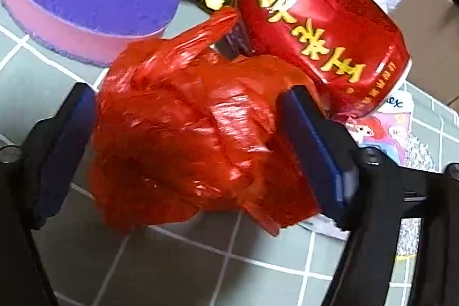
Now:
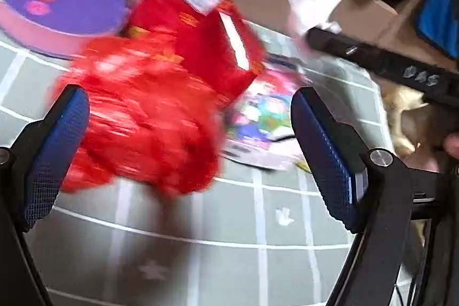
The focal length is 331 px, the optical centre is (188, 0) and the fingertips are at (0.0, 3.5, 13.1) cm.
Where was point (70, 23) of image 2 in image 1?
[93, 13]
